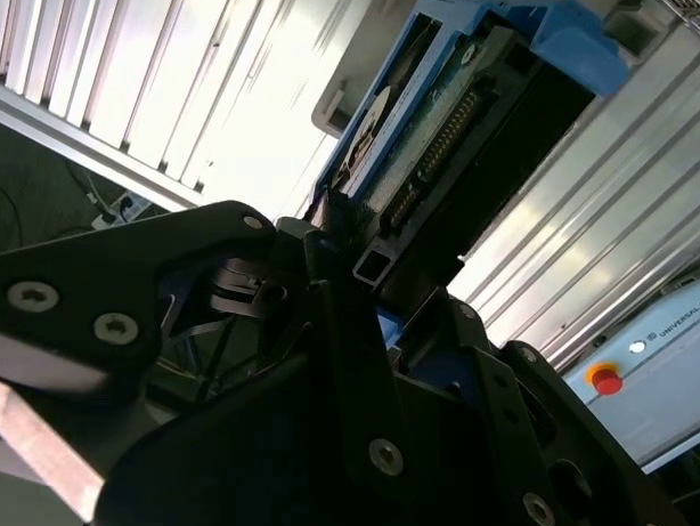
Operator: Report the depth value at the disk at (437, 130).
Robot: about 4.3 in
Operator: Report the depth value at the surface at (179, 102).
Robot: about 16.5 in
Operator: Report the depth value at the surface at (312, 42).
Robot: about 15.3 in
